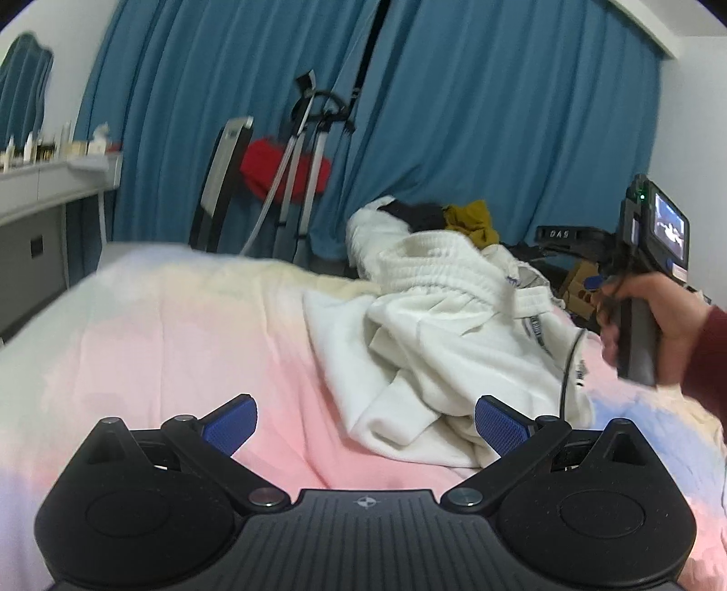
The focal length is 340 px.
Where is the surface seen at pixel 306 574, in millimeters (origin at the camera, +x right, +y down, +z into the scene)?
(-10, 42, 43)

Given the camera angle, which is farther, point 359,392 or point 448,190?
point 448,190

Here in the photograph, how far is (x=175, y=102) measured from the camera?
1.218m

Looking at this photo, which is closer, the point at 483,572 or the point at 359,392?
the point at 483,572

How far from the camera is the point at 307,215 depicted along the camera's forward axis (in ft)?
4.225

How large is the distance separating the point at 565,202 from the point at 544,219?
16.0 centimetres

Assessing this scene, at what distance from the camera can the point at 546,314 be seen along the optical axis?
1.455 ft

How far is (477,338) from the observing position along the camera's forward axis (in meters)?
0.378

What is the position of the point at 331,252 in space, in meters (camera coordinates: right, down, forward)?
(-0.159, -0.276, 1.431)

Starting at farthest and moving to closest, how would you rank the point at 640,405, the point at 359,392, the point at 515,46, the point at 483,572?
1. the point at 515,46
2. the point at 640,405
3. the point at 359,392
4. the point at 483,572

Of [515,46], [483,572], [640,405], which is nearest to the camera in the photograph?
[483,572]

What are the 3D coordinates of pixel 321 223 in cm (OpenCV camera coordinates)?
(-21.5, -43.7, 152.6)

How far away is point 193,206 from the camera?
4.706 feet

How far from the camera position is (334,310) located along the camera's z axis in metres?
0.480

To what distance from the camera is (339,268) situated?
1.429m

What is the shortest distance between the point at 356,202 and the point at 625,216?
1347 millimetres

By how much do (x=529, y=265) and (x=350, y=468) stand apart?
119.5 centimetres

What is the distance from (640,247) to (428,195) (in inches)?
52.23

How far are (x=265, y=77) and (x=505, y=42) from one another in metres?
1.161

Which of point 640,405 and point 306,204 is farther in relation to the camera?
point 306,204

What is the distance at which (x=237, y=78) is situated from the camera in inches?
47.63

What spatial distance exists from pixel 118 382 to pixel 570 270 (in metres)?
1.800

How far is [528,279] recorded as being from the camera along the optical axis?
3.778 ft
